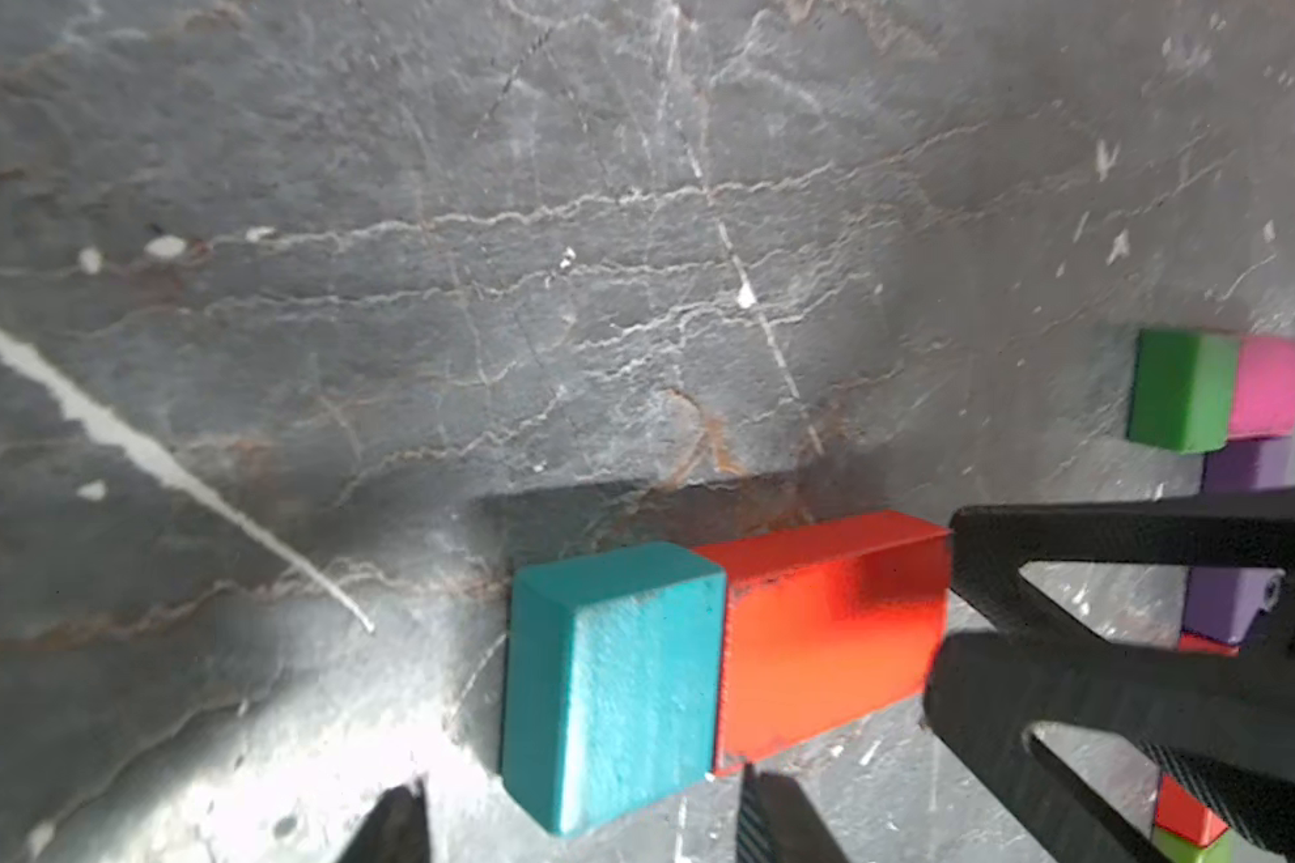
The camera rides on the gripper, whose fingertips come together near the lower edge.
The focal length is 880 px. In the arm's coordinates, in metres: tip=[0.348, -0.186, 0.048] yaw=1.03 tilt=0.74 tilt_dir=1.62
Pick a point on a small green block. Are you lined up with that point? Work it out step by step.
Small green block: at (1187, 360)
Going straight down, the gripper lands at: (442, 717)
Error right in the image ~ 0.210 m
Error up in the image ~ 0.035 m
Image right, in the arm's axes = (cos(yaw), sin(yaw)) = (cos(1.03), sin(1.03)) = (0.515, 0.857)
Image up, in the arm's axes = (-sin(yaw), cos(yaw)) = (-0.857, 0.515)
Move = error right * image right + error up * image up = 0.210 * (0.515, 0.857) + 0.035 * (-0.857, 0.515) = (0.078, 0.198) m
New position = tip + move = (0.348, -0.186) + (0.078, 0.198) = (0.426, 0.012) m
Distance to move = sqrt(0.078**2 + 0.198**2) = 0.213 m
Lined up (within 0.02 m)? 0.213 >= 0.02, so no
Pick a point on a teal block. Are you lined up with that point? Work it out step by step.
Teal block: at (611, 687)
Going straight down, the gripper lands at: (442, 717)
Error right in the image ~ 0.017 m
Error up in the image ~ 0.005 m
Image right, in the arm's axes = (cos(yaw), sin(yaw)) = (cos(1.03), sin(1.03)) = (0.515, 0.857)
Image up, in the arm's axes = (-sin(yaw), cos(yaw)) = (-0.857, 0.515)
Move = error right * image right + error up * image up = 0.017 * (0.515, 0.857) + 0.005 * (-0.857, 0.515) = (0.004, 0.017) m
New position = tip + move = (0.348, -0.186) + (0.004, 0.017) = (0.352, -0.169) m
Distance to move = sqrt(0.004**2 + 0.017**2) = 0.017 m
Lined up (within 0.02 m)? 0.017 < 0.02, so yes
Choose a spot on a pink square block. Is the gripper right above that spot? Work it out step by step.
Pink square block: at (1274, 355)
Going straight down, the gripper lands at: (442, 717)
Error right in the image ~ 0.268 m
Error up in the image ~ 0.033 m
Image right, in the arm's axes = (cos(yaw), sin(yaw)) = (cos(1.03), sin(1.03)) = (0.515, 0.857)
Image up, in the arm's axes = (-sin(yaw), cos(yaw)) = (-0.857, 0.515)
Move = error right * image right + error up * image up = 0.268 * (0.515, 0.857) + 0.033 * (-0.857, 0.515) = (0.110, 0.247) m
New position = tip + move = (0.348, -0.186) + (0.110, 0.247) = (0.458, 0.061) m
Distance to move = sqrt(0.110**2 + 0.247**2) = 0.270 m
Lined up (within 0.02 m)? 0.270 >= 0.02, so no
